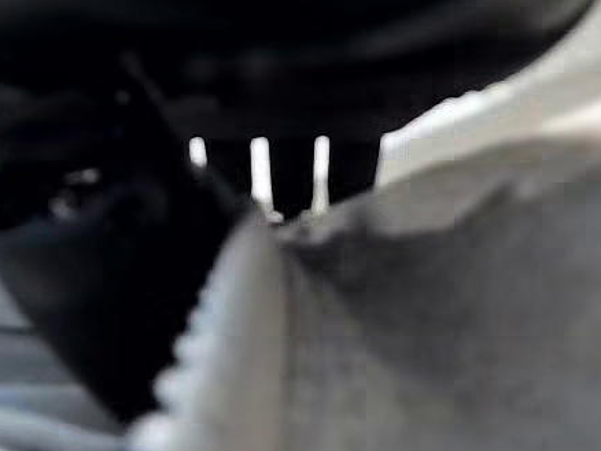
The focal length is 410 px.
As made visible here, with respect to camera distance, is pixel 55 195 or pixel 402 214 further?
pixel 402 214

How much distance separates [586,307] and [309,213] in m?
0.062

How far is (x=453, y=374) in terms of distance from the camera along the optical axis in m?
0.075

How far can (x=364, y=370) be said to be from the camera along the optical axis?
0.251 ft

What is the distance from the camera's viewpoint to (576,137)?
0.079 meters

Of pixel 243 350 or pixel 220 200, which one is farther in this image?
pixel 220 200

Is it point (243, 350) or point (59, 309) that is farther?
point (59, 309)

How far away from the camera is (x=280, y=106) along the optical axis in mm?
64

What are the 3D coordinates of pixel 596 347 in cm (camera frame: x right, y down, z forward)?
(5.0, 2.1, 7.3)

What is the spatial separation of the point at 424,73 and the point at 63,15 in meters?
0.057

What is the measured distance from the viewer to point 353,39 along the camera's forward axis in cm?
6.7

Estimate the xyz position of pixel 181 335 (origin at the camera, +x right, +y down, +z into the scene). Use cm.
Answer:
(-2.0, 1.9, 6.9)

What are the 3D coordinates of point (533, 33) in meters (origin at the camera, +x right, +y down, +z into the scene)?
(0.040, -0.033, 0.074)

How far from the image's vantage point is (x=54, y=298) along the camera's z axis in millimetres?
74

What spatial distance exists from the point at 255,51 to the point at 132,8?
0.018 meters

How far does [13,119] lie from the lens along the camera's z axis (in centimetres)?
6.8

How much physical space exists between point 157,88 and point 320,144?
46mm

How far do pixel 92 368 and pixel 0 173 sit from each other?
39mm

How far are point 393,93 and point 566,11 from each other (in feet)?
0.103

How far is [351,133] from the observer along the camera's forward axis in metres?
0.081

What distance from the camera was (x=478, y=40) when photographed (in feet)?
0.236
